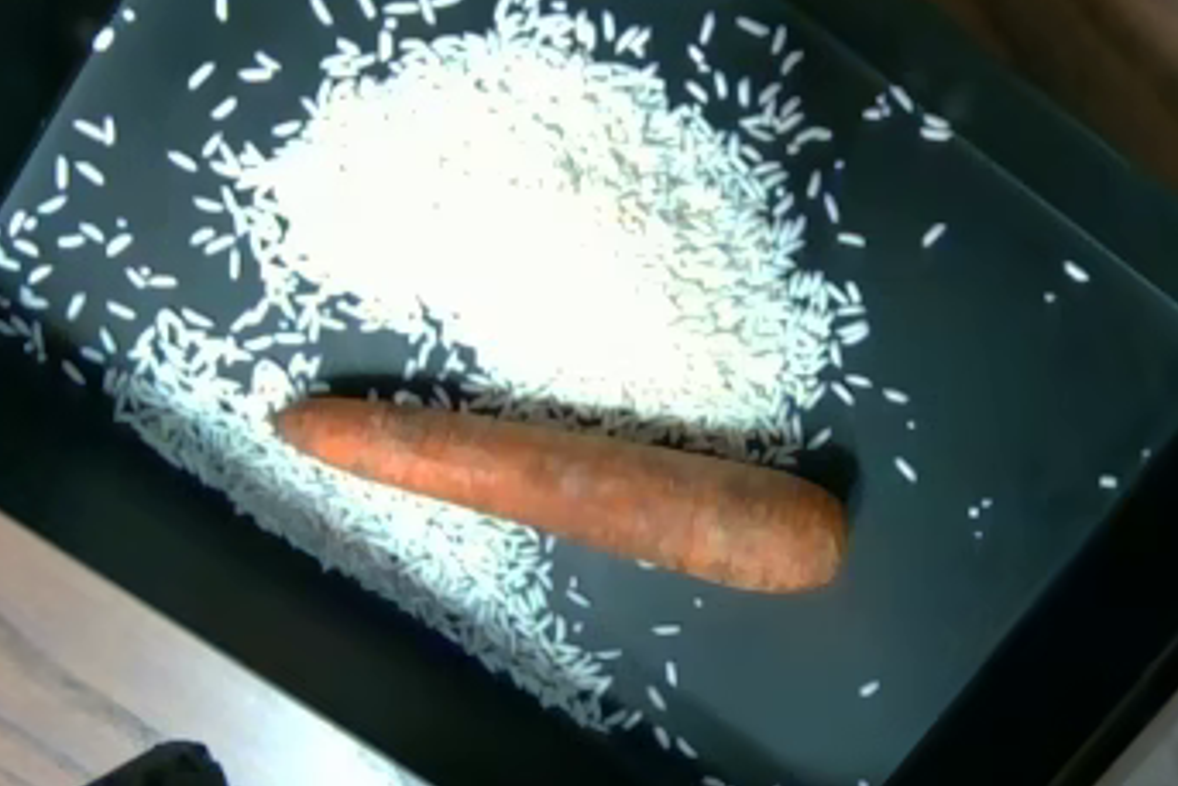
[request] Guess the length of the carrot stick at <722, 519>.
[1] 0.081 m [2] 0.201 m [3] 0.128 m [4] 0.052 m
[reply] 3
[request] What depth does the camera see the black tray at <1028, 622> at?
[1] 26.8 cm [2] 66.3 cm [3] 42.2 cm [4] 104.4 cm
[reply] 1
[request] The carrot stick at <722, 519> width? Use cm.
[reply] 2.2 cm
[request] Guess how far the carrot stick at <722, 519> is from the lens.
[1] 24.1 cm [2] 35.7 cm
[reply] 1
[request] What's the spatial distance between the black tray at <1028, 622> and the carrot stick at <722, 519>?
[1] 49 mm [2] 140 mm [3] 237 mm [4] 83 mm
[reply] 4
